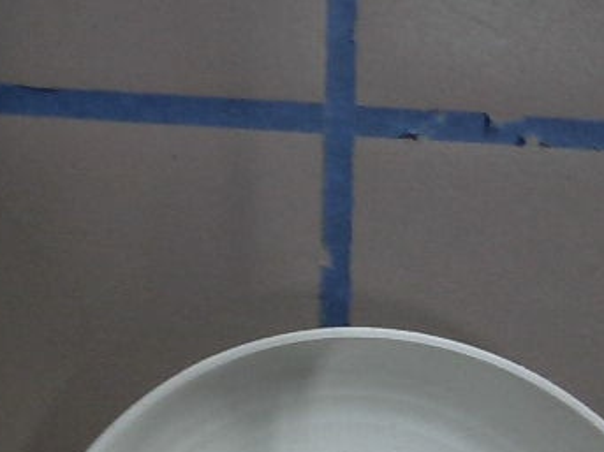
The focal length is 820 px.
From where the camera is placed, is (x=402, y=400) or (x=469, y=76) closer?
(x=402, y=400)

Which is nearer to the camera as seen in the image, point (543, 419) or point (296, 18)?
point (543, 419)

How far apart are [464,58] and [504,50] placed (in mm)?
14

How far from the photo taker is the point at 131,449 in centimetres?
22.2

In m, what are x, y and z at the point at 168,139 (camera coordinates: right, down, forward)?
(-0.043, -0.028, 0.261)

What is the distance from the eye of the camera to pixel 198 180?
26.0cm

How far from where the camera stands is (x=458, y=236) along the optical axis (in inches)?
10.51

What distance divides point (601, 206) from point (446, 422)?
0.283 feet

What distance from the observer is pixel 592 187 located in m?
0.275

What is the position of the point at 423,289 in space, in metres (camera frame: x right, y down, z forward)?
(0.038, 0.020, 0.263)

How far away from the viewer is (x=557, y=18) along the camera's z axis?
28.3cm

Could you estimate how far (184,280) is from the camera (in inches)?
10.00

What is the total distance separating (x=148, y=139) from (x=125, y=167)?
1.2 cm

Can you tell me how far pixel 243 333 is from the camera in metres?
0.253

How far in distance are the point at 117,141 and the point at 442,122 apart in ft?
0.343

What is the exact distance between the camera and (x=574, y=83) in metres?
0.280

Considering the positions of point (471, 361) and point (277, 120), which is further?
point (277, 120)

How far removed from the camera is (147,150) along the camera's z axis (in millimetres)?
260

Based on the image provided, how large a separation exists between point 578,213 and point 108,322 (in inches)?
6.00

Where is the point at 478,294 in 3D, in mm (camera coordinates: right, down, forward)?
(55, 22, 264)
